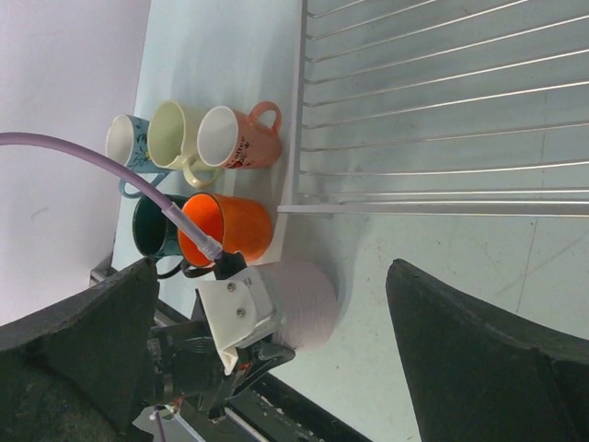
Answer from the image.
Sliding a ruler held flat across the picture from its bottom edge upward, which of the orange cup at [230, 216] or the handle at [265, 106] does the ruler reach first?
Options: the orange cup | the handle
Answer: the orange cup
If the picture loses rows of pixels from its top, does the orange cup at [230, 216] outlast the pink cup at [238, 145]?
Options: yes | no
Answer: yes
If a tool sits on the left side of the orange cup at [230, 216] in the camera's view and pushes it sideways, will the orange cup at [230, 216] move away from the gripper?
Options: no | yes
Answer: no
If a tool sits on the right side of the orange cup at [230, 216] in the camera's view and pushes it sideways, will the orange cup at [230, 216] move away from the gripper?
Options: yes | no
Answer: yes
